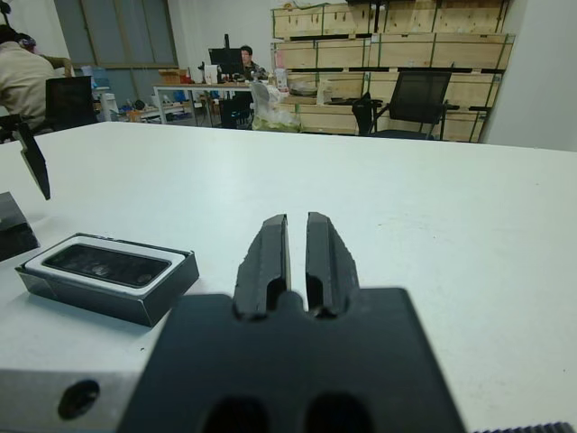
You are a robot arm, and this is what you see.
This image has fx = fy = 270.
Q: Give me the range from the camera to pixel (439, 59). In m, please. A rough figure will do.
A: 2.1 m
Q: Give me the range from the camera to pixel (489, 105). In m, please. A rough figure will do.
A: 2.1 m
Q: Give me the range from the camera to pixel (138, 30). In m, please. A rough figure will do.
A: 3.8 m
